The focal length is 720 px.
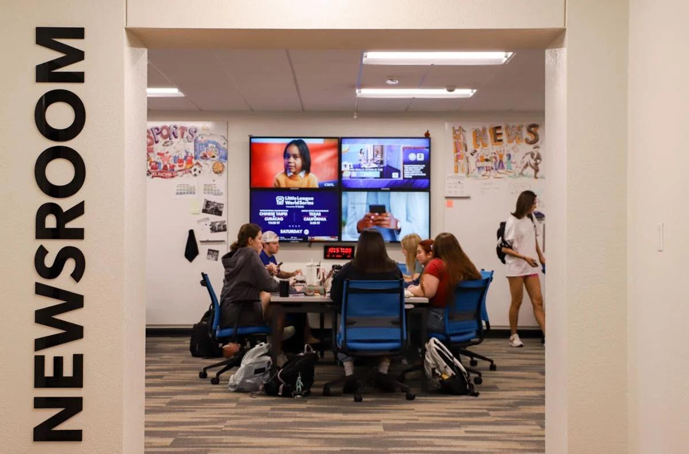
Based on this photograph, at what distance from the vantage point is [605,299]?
3.32 meters

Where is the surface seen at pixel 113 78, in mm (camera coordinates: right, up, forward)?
(-1063, 685, 3320)

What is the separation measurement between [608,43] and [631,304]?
1.20m

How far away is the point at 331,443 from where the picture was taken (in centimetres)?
430

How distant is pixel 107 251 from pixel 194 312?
5371 millimetres

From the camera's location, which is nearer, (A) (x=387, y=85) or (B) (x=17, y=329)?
(B) (x=17, y=329)

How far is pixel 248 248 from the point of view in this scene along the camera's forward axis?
6.07m

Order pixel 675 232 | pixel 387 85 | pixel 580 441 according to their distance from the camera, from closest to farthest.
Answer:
pixel 675 232 < pixel 580 441 < pixel 387 85

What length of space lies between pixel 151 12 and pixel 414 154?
5.37 m

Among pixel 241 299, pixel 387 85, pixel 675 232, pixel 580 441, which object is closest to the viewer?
pixel 675 232

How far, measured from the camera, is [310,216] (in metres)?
8.38

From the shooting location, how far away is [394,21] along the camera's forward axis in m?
3.32

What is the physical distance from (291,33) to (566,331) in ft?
6.21

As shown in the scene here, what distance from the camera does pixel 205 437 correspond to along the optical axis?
4430 millimetres

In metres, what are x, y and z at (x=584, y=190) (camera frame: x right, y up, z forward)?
(1.11, 0.17, 3.32)

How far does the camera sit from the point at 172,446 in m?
4.25

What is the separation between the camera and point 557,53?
3465mm

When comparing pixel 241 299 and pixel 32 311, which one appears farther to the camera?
pixel 241 299

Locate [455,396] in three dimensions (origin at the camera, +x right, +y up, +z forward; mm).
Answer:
(864, -1315, 5598)

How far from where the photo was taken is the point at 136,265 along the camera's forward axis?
139 inches

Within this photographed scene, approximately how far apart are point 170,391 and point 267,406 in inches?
37.3

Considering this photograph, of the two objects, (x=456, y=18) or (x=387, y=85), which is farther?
(x=387, y=85)

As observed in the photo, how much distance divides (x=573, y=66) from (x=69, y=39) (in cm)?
232
